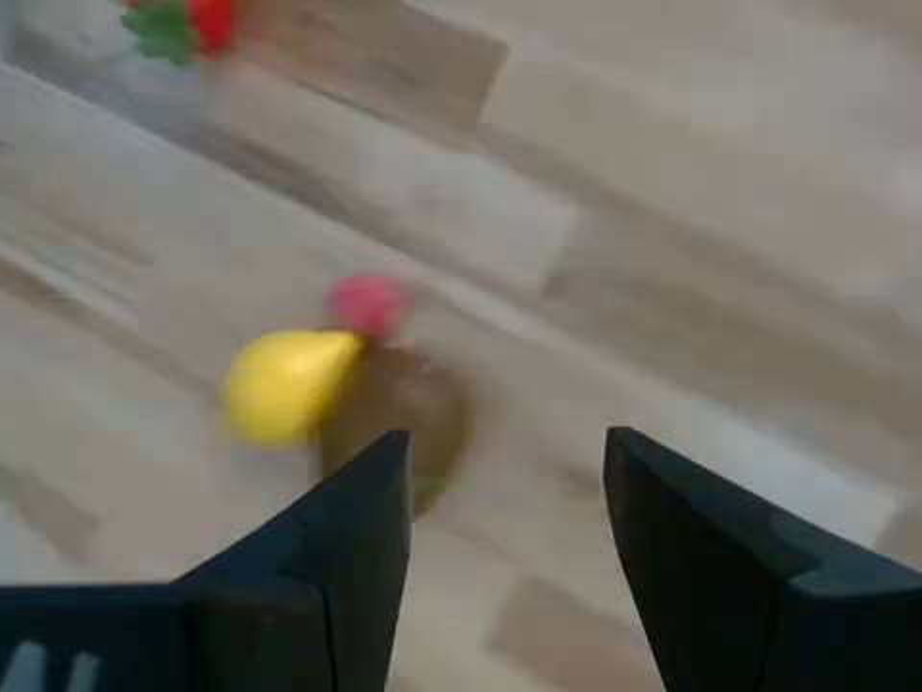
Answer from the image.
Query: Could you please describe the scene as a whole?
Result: The scene is a blurred view of a surface with a light wood-plank pattern, with the dark fingers of a gripper reaching in from the bottom. A rounded yellow object that tapers to one side, a small pink object and a brownish rounded object are grouped together left of centre. A red and green item is partly visible at the top left edge.
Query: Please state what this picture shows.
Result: The picture shows a blurry view past two dark gripper fingers of a wood-patterned surface holding a yellow object, a pink object, a brownish rounded object, and a red and green item.
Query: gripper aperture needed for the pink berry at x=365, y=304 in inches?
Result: Approximately 1.1 in
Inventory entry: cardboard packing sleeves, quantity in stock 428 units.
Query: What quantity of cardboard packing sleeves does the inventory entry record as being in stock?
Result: The entry records 428 units in stock.
